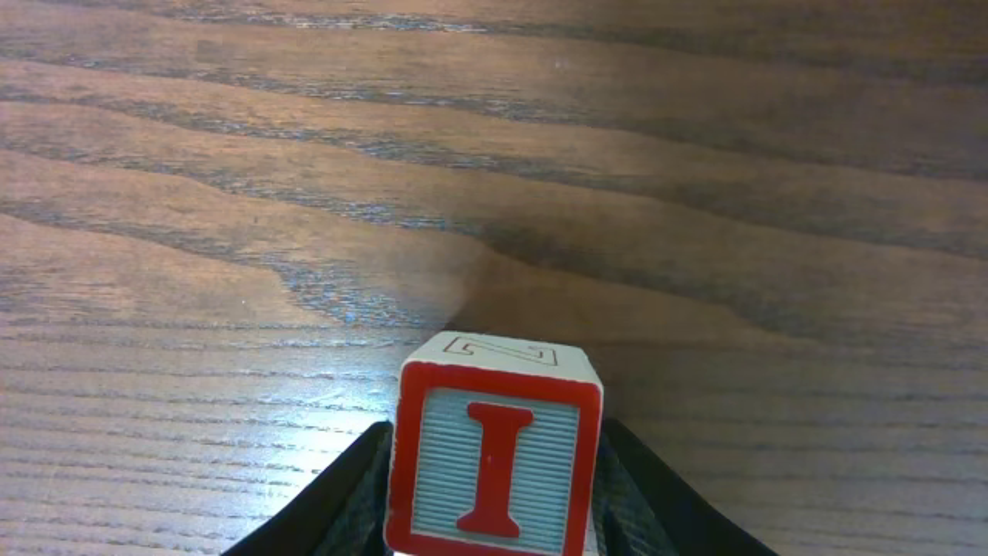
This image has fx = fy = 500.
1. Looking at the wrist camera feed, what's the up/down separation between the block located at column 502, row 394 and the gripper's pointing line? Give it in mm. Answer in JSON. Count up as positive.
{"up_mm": 25}
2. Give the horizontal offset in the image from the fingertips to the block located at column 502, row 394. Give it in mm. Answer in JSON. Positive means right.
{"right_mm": 2}
